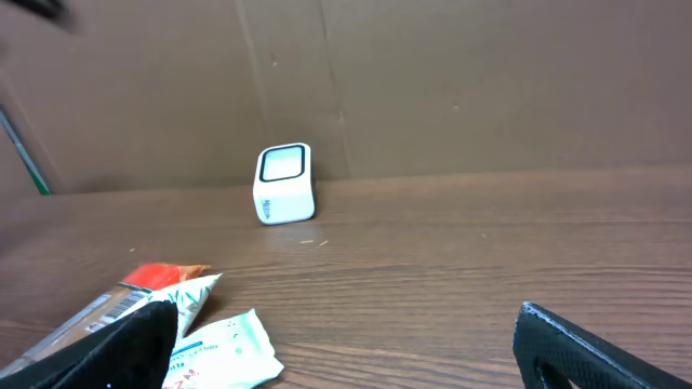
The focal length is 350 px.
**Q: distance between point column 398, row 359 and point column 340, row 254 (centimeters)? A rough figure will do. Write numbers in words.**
seventeen centimetres

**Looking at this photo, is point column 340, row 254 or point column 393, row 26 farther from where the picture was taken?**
point column 393, row 26

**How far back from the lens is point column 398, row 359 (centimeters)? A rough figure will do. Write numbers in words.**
twenty-nine centimetres

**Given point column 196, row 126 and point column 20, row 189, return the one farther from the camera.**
point column 20, row 189

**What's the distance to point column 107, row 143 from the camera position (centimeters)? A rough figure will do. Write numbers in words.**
eighty centimetres

